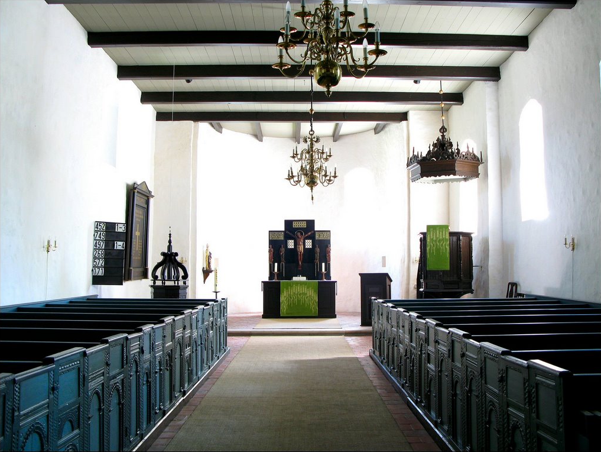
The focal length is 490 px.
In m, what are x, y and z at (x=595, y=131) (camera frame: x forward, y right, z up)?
(5.74, 3.49, 1.12)

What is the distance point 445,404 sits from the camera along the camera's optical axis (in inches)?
149

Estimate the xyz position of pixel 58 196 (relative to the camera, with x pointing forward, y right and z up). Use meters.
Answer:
(6.56, -3.27, 0.40)

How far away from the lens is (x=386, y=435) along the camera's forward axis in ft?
12.9

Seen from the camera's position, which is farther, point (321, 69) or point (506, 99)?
point (506, 99)

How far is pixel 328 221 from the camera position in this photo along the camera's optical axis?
13867 mm

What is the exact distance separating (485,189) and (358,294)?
5451 mm

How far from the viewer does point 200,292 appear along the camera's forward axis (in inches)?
458

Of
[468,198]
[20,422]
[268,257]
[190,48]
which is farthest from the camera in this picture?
[268,257]

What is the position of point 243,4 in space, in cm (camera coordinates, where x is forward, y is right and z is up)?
(652, -76, 297)

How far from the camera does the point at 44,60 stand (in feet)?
20.0

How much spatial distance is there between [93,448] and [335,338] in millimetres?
6285

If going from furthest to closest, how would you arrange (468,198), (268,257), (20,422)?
(268,257)
(468,198)
(20,422)

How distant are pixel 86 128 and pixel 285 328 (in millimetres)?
5087

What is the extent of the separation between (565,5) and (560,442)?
5.76m

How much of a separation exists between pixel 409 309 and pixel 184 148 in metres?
7.42

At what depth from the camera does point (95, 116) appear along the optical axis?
307 inches

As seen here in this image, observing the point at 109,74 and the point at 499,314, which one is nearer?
the point at 499,314

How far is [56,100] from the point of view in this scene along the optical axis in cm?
649

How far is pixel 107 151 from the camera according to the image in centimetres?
833

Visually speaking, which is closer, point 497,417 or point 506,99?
point 497,417

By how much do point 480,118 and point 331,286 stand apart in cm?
488

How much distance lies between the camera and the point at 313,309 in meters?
11.2
